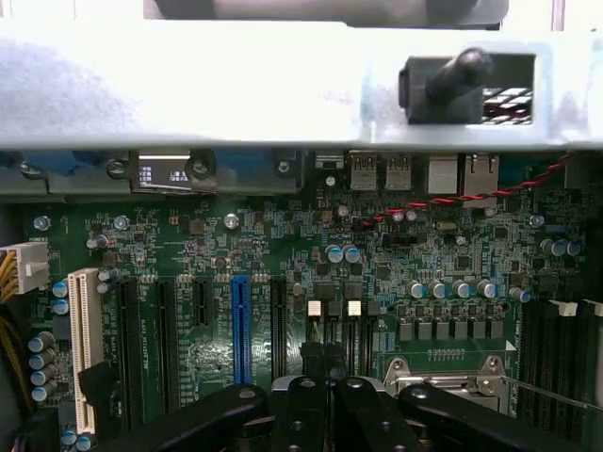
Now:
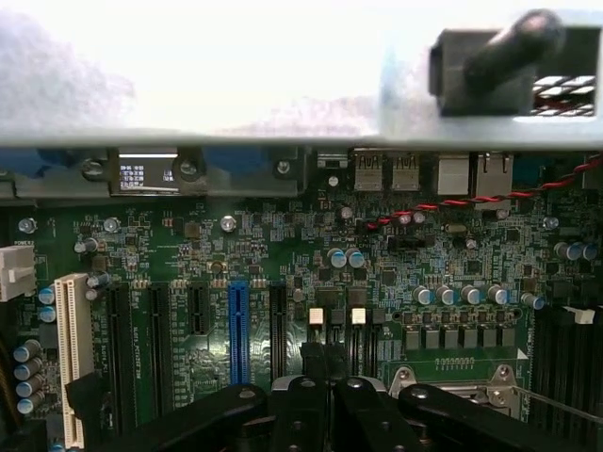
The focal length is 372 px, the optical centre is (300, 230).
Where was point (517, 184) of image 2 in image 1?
[504, 183]
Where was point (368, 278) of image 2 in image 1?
[364, 273]
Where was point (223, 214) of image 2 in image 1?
[227, 212]
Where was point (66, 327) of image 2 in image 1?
[78, 318]
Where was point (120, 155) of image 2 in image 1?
[139, 156]
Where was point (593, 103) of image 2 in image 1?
[530, 113]
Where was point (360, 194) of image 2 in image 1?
[356, 193]
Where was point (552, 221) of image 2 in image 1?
[538, 219]
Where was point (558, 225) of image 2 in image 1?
[544, 223]
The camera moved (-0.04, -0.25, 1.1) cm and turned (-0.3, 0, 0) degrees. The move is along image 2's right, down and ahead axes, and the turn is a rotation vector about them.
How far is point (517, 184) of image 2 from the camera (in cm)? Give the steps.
Same point in image 1: (504, 183)
Lens distortion: small
Without the rotation = (504, 183) rotated by (0.3, 0, 0) degrees = (504, 181)
Parallax in x = 504 - 517 = -13 px
Pixels from centre = 504 - 300 = 204 px
Depth = (focal length · move right - pixels from centre · move ahead) / parallax = (372 · (-0.04) - 204 · 1.1) / (-13) = (-14.88 - 224.4) / (-13) = -239.28 / (-13) = 18.4 cm
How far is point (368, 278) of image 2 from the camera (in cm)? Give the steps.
Same point in image 1: (364, 273)
Lens distortion: small
Without the rotation = (364, 273) rotated by (0.3, 0, 0) degrees = (364, 271)
Parallax in y = 271 - 278 = -7 px, too small to triangulate
Estimated depth ≈ 19.6 cm
